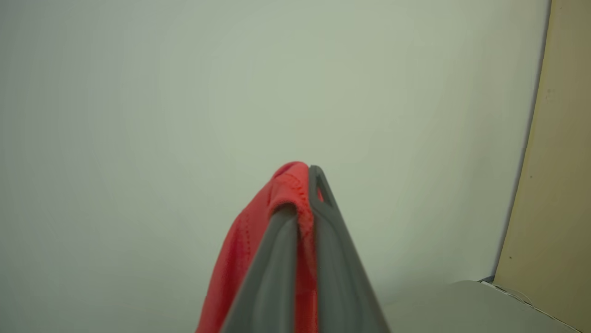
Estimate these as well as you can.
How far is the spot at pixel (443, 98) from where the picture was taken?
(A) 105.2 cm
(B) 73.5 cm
B
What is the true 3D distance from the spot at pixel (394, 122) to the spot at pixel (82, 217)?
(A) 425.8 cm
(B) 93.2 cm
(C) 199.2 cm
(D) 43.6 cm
B
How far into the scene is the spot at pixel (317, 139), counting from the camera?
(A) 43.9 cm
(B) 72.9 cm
B
